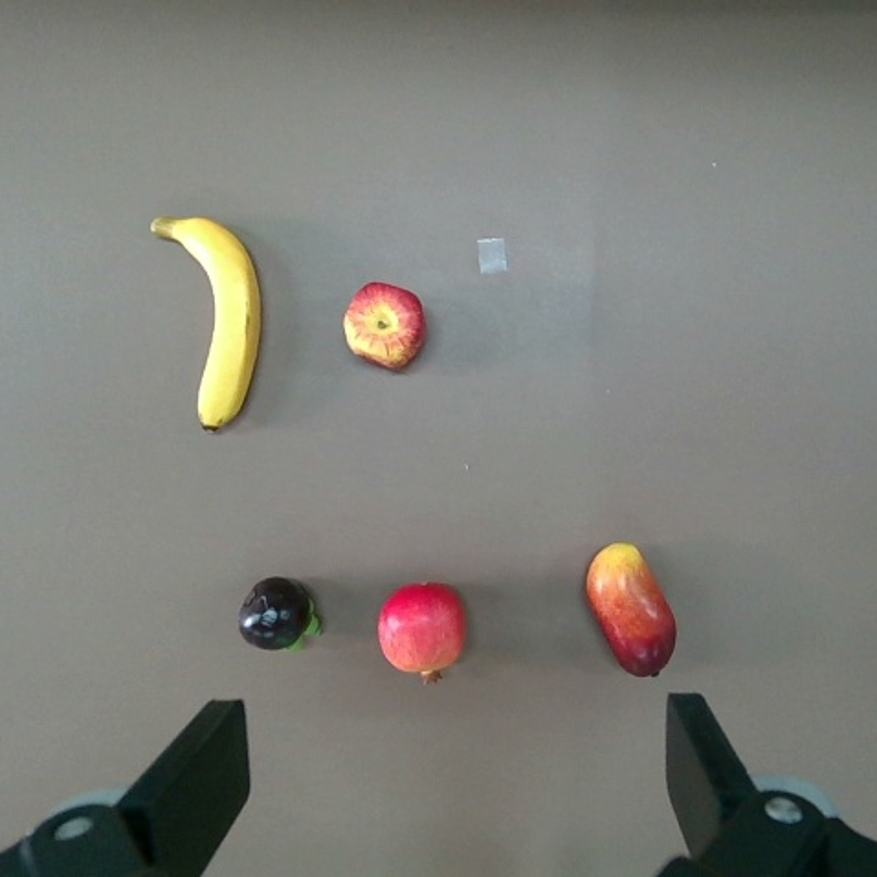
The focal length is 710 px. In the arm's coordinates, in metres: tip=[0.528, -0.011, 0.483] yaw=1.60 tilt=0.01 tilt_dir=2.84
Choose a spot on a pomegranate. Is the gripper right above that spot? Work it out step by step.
Pomegranate: pixel (421, 619)
Spot straight below the gripper: (495, 468)
Error right in the image ≈ -0.065 m
Error up in the image ≈ -0.119 m
Image right, in the arm's axes = (cos(yaw), sin(yaw)) = (cos(1.60), sin(1.60)) = (-0.029, 1.000)
Image up, in the arm's axes = (-sin(yaw), cos(yaw)) = (-1.000, -0.029)
Move = error right × image right + error up × image up = -0.065 × (-0.029, 1.000) + (-0.119) × (-1.000, -0.029) = (0.121, -0.062) m
Goal = tip + move = (0.528, -0.011) + (0.121, -0.062) = (0.649, -0.073) m
Distance to move = √(0.121² + (-0.062)²) = 0.136 m
Lined up (within 0.02 m)? 0.136 ≥ 0.02, so no
